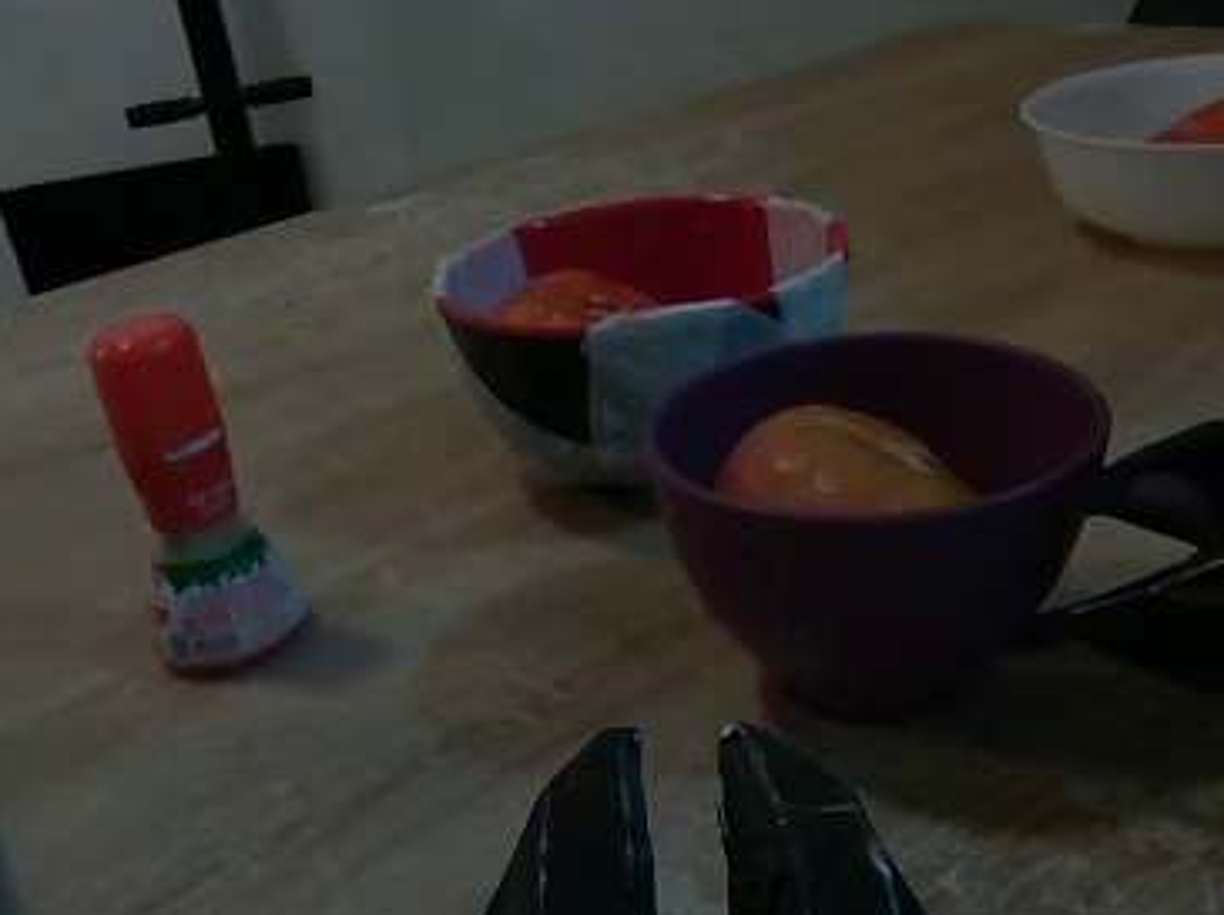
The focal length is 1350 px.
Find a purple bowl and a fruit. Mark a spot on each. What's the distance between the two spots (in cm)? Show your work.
Purple bowl: at (866, 615), depth ≈ 27.6 cm
Fruit: at (816, 460), depth ≈ 29.7 cm
Gap across the image ≈ 3.4 cm
Depth gap = 29.7 − 27.6 = 2.1 cm
Straight-line distance = √(gap across the image² + depth gap²) = √(3.4² + 2.1²) = 4.0 cm
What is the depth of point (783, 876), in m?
0.085
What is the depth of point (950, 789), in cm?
29.0
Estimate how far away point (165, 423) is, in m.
0.335
